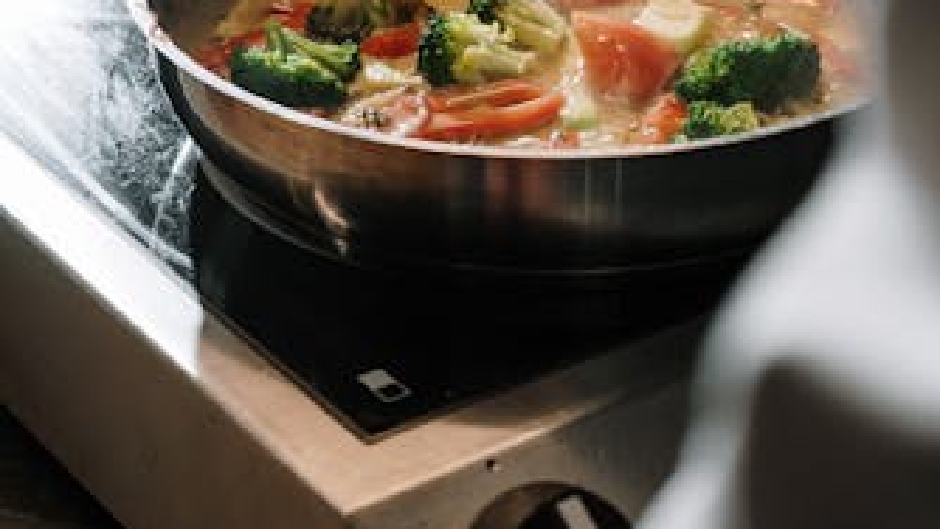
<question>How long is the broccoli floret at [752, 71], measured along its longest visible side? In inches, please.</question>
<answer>1.9 inches.</answer>
